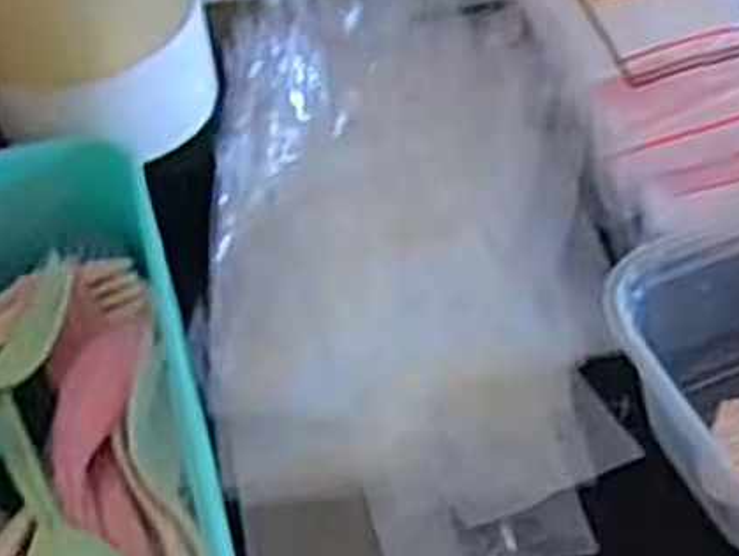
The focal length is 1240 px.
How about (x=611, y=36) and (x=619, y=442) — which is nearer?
(x=619, y=442)

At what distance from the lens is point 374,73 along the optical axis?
539mm

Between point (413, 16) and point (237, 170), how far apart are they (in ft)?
0.381

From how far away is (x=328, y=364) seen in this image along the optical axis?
465mm

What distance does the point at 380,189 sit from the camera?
20.19 inches

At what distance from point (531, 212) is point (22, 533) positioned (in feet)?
0.772

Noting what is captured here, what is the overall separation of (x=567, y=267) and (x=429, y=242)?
5.6 centimetres

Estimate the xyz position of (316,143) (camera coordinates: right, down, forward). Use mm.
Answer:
(-22, -56, 520)

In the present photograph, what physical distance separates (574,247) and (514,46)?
104mm

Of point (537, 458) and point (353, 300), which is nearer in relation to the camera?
point (537, 458)

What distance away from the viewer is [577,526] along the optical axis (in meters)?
0.414

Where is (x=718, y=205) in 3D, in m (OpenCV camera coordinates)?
(0.135, -0.028, 0.475)

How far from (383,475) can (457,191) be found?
136mm

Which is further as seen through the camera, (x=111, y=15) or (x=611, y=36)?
(x=611, y=36)

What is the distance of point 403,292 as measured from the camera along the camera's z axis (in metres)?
0.488

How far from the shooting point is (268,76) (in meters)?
0.525

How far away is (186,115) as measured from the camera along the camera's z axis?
0.501 m

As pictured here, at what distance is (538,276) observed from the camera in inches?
19.27

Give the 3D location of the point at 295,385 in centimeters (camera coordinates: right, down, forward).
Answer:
(-2.7, 4.0, 45.9)

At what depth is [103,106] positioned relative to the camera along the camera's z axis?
474 mm
